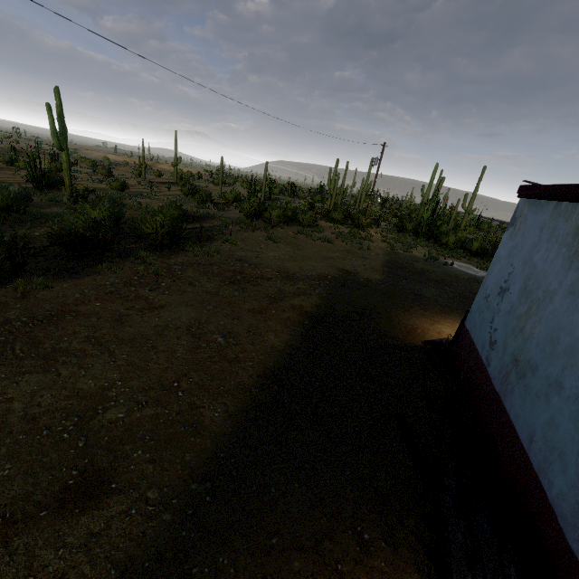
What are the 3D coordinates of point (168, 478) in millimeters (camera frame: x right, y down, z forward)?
(-1512, 2362, 3625)

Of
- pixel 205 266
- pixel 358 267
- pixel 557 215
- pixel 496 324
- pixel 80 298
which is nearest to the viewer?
pixel 557 215

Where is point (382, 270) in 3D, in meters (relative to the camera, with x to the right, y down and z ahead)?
(4.93, -0.99, 15.38)

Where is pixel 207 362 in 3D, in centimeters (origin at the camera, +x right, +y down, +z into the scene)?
(-165, 147, 585)

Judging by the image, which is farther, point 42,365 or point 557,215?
point 42,365

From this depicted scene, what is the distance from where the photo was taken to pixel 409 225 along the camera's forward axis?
103 ft

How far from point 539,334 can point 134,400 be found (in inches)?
250

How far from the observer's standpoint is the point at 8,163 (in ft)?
144

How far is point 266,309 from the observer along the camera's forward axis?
8.34 meters

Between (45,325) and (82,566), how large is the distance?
5212 millimetres

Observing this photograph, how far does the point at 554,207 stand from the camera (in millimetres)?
4930

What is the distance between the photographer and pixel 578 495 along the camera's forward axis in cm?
294

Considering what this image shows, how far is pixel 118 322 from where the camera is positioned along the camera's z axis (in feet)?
22.1

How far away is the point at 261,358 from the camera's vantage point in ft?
20.4

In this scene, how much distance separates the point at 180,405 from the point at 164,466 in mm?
1077

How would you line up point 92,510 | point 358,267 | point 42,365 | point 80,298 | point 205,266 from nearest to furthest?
point 92,510 < point 42,365 < point 80,298 < point 205,266 < point 358,267

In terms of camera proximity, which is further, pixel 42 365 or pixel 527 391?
pixel 42 365

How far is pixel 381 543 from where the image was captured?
3.34 meters

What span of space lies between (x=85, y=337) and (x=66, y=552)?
4.11m

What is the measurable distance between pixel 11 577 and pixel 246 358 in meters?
4.02

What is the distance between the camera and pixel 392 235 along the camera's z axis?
29.9 m

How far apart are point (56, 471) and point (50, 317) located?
4.37 meters

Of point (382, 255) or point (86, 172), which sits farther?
point (86, 172)
